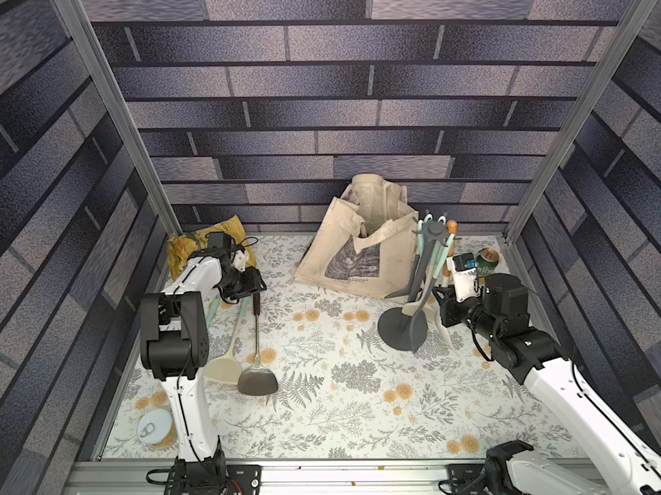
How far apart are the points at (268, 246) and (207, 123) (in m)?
0.420
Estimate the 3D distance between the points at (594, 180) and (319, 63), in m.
0.746
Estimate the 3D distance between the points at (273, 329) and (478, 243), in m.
0.757
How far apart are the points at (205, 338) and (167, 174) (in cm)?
68.7
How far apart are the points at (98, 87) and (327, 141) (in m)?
0.580
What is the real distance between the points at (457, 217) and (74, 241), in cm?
111.7
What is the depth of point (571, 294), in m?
0.971
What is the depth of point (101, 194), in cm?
85.9
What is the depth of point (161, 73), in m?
0.857
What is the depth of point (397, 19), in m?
0.783
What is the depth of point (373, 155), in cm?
104.6
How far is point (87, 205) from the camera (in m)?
0.810
